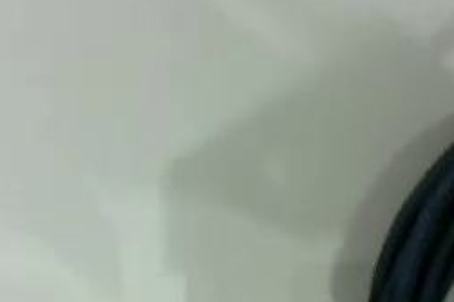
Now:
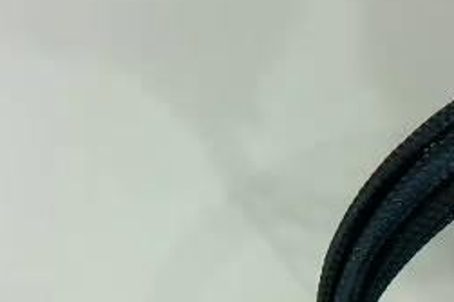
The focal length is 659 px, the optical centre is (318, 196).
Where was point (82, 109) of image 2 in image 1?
out of view
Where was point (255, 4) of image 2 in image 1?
out of view
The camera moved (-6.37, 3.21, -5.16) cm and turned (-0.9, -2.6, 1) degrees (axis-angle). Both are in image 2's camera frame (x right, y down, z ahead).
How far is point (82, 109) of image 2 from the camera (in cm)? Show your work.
Same point in image 1: out of view, so can't triangulate
Depth ≈ 22.4 cm
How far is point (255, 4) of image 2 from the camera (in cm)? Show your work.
Same point in image 1: out of view, so can't triangulate
Depth ≈ 20.4 cm
